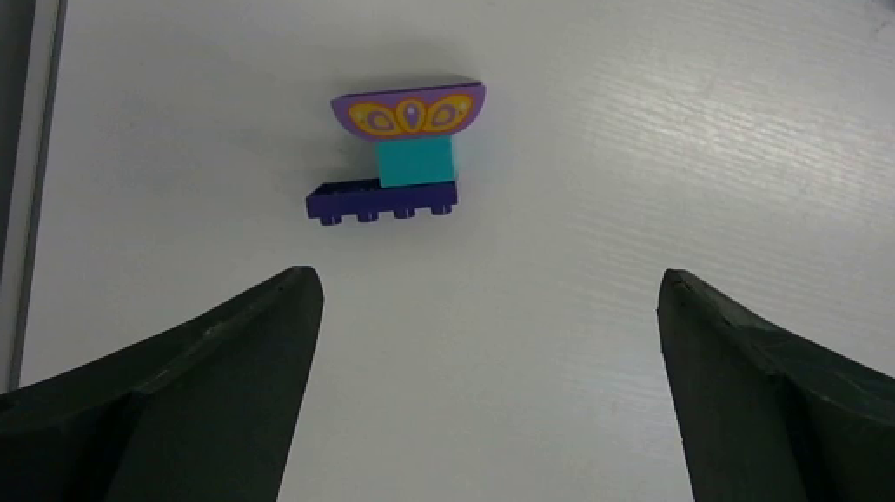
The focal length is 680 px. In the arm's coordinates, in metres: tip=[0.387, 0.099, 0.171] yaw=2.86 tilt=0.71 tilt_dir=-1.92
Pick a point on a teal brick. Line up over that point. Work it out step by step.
Teal brick: pixel (409, 162)
Going straight down, the gripper lands at: (479, 179)
Gap right in the picture ~ -0.028 m
Gap up in the picture ~ 0.012 m
Picture right, in the arm's axes = (cos(yaw), sin(yaw)) = (cos(2.86), sin(2.86)) = (-0.961, 0.278)
Picture up, in the arm's axes = (-sin(yaw), cos(yaw)) = (-0.278, -0.961)
Move = gap right * picture right + gap up * picture up = -0.028 * (-0.961, 0.278) + 0.012 * (-0.278, -0.961) = (0.024, -0.019) m
Target = tip + move = (0.387, 0.099) + (0.024, -0.019) = (0.411, 0.080) m
Distance to move = sqrt(0.024**2 + (-0.019)**2) = 0.031 m
Lined up already (within 0.02 m)? 0.031 >= 0.02, so no
